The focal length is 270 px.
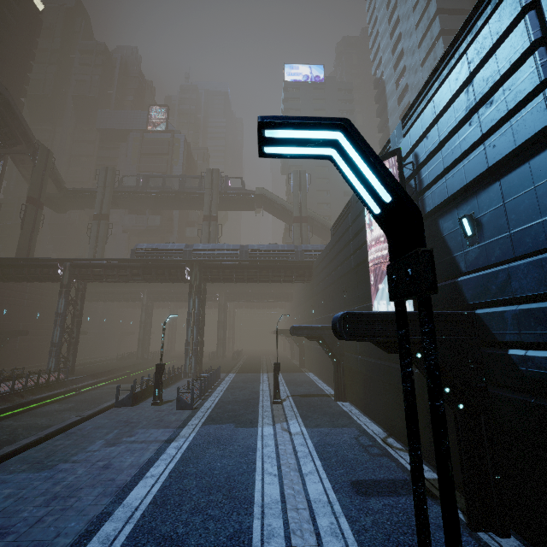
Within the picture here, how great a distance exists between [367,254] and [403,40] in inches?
1661

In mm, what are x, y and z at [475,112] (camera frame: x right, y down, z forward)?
(5387, -4294, 7289)

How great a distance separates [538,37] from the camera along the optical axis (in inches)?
218

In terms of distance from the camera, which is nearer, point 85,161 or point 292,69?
point 292,69

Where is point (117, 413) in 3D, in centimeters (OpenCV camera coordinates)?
(-888, 795, 1556)

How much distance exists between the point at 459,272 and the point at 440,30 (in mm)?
38060

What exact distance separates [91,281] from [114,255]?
26.9 metres

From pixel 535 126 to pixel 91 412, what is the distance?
23.3m

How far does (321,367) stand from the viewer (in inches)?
1041

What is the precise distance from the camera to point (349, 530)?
626 cm

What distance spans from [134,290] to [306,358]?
1314 inches

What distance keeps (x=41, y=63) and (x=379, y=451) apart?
113157 millimetres

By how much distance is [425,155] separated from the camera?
931cm

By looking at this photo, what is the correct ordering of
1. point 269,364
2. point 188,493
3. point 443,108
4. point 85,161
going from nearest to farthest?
point 188,493 < point 443,108 < point 269,364 < point 85,161

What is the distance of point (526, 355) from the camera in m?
5.71

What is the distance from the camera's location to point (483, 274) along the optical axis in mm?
6832

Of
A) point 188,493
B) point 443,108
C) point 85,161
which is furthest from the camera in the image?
point 85,161

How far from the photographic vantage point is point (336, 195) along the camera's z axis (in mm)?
59969

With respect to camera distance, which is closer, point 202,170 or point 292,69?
point 292,69

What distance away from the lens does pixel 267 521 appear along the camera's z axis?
655 centimetres

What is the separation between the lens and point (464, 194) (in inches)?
306

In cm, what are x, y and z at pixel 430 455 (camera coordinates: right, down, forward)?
(533, 617, 930)

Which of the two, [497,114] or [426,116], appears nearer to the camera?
[497,114]
